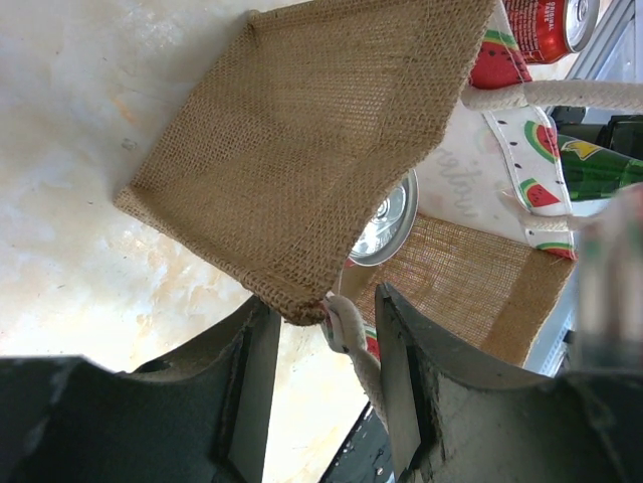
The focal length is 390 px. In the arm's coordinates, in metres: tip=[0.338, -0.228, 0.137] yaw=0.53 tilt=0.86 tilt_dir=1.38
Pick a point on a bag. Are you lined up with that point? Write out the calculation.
Bag: at (332, 96)
Going straight down, the gripper lands at: (208, 230)
Offset right in the picture ~ 0.022 m
Offset up in the picture ~ 0.073 m
Picture right, in the arm's axes = (cos(yaw), sin(yaw)) = (cos(0.53), sin(0.53)) = (0.863, 0.506)
Picture up, in the arm's axes = (-sin(yaw), cos(yaw)) = (-0.506, 0.863)
Move = offset right * picture right + offset up * picture up = 0.022 * (0.863, 0.506) + 0.073 * (-0.506, 0.863) = (-0.018, 0.074) m
New position = tip + move = (0.338, -0.228) + (-0.018, 0.074) = (0.320, -0.154) m
Distance to move = sqrt((-0.018)**2 + 0.074**2) = 0.076 m
Lined up (within 0.02 m)? 0.076 >= 0.02, so no
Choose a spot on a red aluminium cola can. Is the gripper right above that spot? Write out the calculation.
Red aluminium cola can: at (553, 29)
Going straight down, the gripper lands at: (208, 230)
Offset right in the picture ~ 0.202 m
Offset up in the picture ~ 0.123 m
Picture right, in the arm's axes = (cos(yaw), sin(yaw)) = (cos(0.53), sin(0.53)) = (0.863, 0.506)
Picture up, in the arm's axes = (-sin(yaw), cos(yaw)) = (-0.506, 0.863)
Move = offset right * picture right + offset up * picture up = 0.202 * (0.863, 0.506) + 0.123 * (-0.506, 0.863) = (0.112, 0.208) m
New position = tip + move = (0.338, -0.228) + (0.112, 0.208) = (0.450, -0.020) m
Distance to move = sqrt(0.112**2 + 0.208**2) = 0.236 m
Lined up (within 0.02 m)? 0.236 >= 0.02, so no
